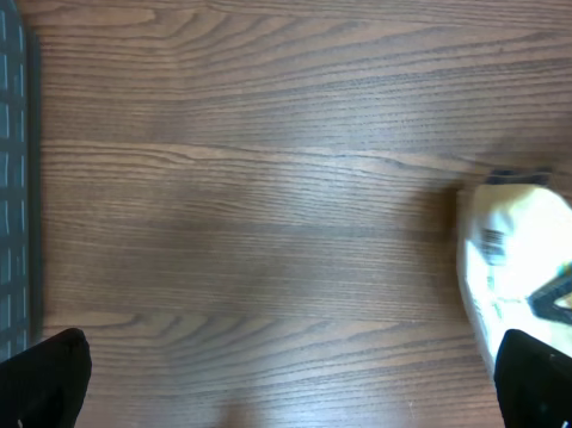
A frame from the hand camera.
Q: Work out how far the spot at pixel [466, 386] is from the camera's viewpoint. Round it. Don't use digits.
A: thirty-eight centimetres
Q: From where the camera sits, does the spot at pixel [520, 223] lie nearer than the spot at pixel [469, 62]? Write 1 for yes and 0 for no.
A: 1
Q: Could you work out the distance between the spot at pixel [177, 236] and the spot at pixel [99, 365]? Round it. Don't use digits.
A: fifteen centimetres
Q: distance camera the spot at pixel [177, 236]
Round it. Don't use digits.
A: thirty-six centimetres
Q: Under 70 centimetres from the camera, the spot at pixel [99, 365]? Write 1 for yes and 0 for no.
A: 1
